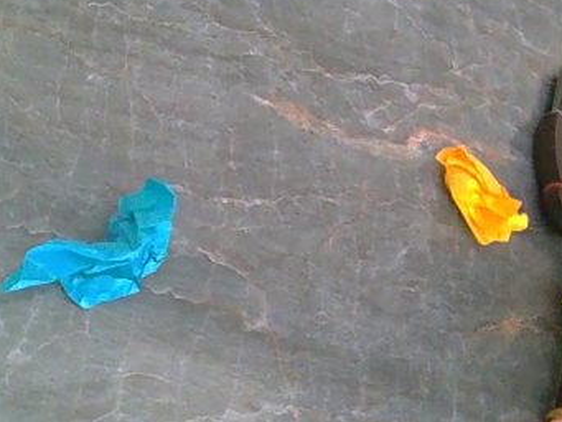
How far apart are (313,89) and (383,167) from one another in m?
0.052

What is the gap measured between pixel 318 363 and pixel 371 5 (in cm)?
19.7

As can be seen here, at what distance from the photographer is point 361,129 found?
0.328 metres

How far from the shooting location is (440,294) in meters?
0.326

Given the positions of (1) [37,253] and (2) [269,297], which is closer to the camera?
(1) [37,253]

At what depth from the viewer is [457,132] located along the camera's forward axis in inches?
14.48

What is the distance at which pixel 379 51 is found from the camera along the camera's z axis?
0.351m

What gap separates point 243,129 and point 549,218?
209 mm

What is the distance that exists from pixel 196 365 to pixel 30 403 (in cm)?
6.1

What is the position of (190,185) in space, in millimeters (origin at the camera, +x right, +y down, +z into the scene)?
(-37, -10, 267)

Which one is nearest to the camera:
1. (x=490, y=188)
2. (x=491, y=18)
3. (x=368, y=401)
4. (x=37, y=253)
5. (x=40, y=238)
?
(x=37, y=253)

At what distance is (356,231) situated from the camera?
1.008 feet

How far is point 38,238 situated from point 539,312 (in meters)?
0.274

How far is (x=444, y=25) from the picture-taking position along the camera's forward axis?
1.273 ft

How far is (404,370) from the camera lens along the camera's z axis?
0.299 metres

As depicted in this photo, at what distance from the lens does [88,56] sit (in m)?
0.260

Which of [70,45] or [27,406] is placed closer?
[27,406]

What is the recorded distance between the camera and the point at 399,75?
13.96 inches

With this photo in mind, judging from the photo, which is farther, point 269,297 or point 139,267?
point 269,297

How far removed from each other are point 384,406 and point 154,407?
0.358 ft

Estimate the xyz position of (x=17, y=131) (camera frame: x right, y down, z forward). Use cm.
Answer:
(-9.4, -2.8, 23.7)

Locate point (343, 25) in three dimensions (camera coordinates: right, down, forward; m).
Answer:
(0.033, -0.096, 0.342)

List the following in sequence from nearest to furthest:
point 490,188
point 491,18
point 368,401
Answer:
point 368,401 → point 490,188 → point 491,18
